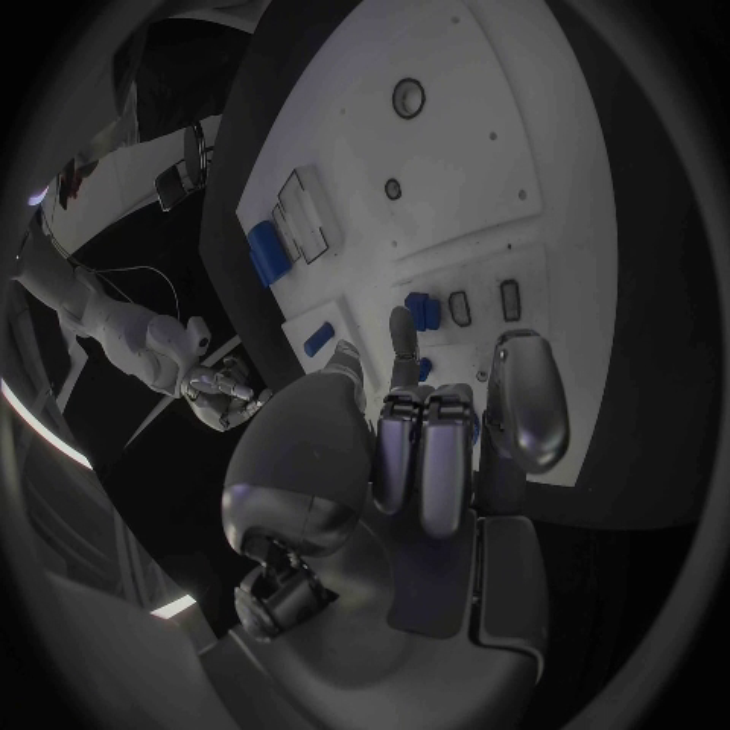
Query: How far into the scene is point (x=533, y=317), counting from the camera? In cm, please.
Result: About 10.8 centimeters.
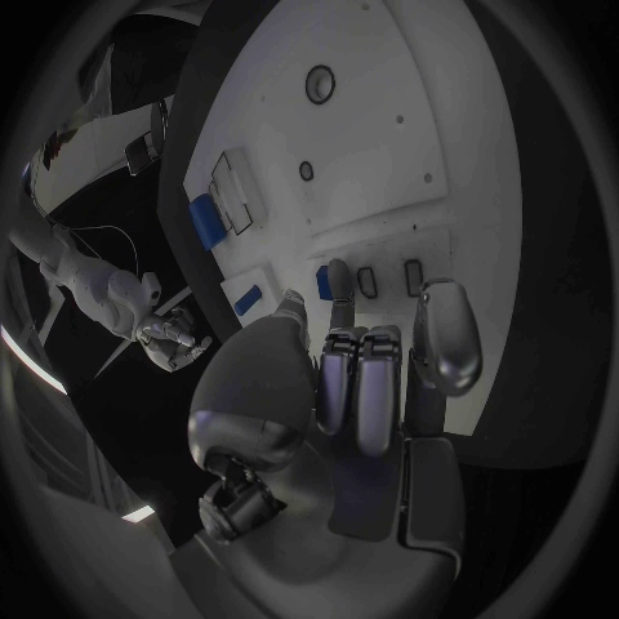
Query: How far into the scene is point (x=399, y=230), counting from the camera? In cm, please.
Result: About 10.6 centimeters.
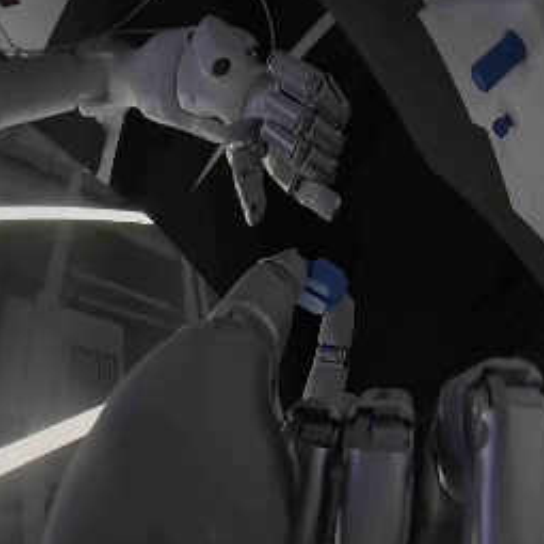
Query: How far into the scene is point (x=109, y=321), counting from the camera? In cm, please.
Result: About 263.4 centimeters.
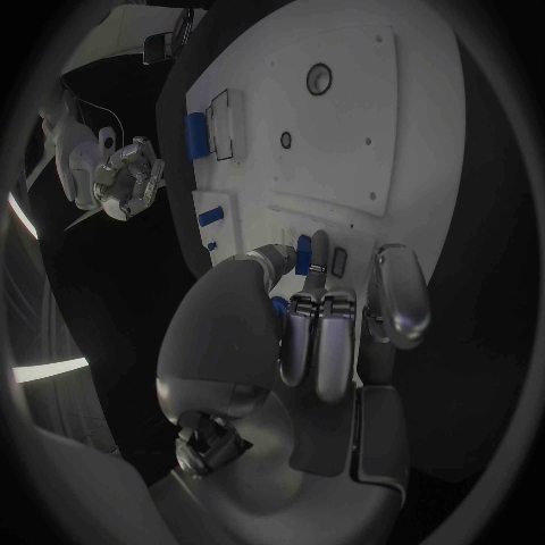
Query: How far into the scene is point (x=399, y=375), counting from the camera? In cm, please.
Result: About 12.7 centimeters.
